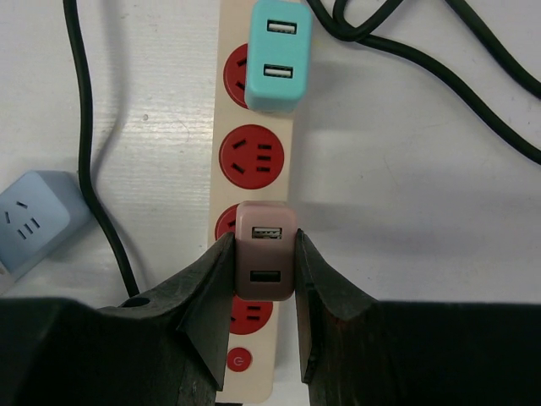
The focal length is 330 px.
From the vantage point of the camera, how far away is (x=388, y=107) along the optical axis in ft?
0.689

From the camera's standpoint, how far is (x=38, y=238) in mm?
212

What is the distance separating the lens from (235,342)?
0.206 meters

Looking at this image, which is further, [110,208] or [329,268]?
[110,208]

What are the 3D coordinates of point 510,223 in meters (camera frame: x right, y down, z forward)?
(0.150, 0.014, 0.211)

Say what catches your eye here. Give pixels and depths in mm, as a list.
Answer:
- teal plastic charger (277, 55): 139 mm
- long cream plastic power strip (254, 123): 189 mm

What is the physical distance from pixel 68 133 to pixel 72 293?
11.7cm

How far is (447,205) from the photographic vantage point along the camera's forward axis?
8.41 inches

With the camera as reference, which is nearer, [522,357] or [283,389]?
[522,357]

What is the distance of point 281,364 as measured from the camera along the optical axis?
0.775ft

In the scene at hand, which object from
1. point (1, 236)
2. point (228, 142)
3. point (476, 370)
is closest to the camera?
point (476, 370)

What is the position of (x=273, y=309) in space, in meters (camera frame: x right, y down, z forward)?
(-0.002, 0.066, 0.202)

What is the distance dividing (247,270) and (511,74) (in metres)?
0.196

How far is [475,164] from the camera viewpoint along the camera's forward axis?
0.687ft

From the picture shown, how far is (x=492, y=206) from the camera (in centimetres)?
21.1

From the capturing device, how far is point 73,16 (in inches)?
8.03

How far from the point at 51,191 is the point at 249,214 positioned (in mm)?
151

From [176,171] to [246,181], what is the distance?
0.063 m
